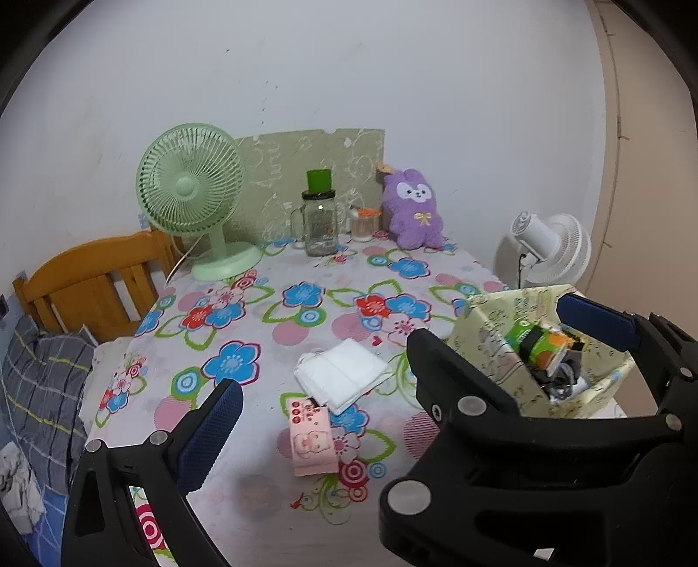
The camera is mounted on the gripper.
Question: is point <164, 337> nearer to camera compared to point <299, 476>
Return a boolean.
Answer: False

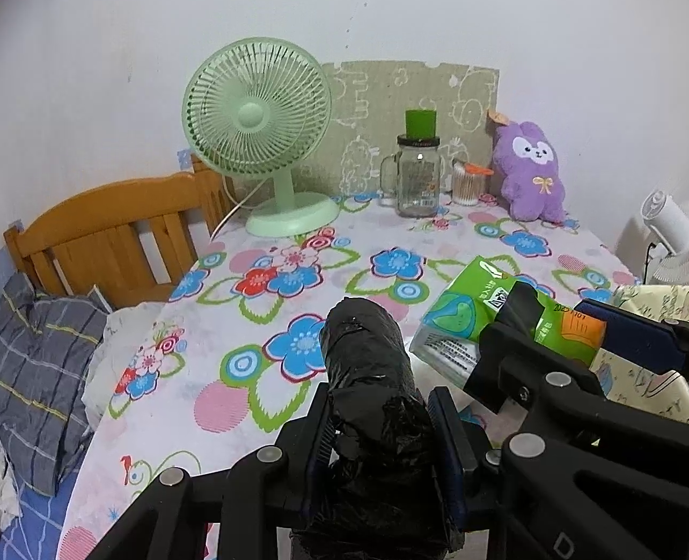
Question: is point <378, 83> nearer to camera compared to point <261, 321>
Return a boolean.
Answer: False

